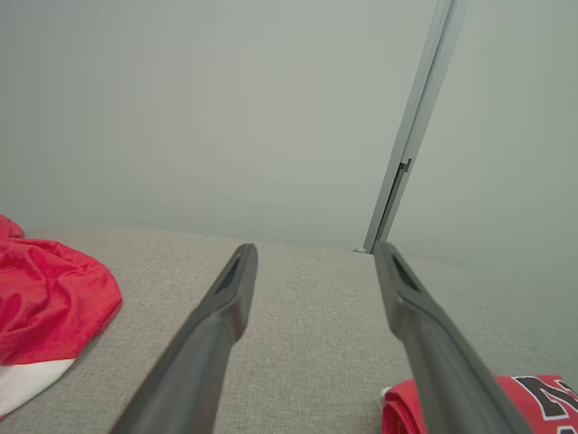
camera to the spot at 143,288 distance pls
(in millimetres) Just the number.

330

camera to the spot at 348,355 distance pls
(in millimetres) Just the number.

271

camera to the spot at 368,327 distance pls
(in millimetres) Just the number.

312

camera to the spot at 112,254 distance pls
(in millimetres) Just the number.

390

